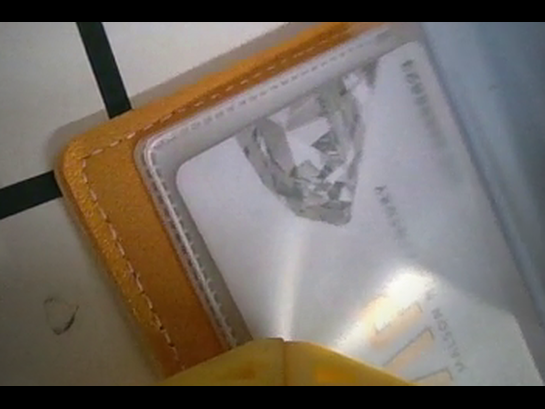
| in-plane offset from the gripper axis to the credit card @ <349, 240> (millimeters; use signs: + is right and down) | (12, -13) |
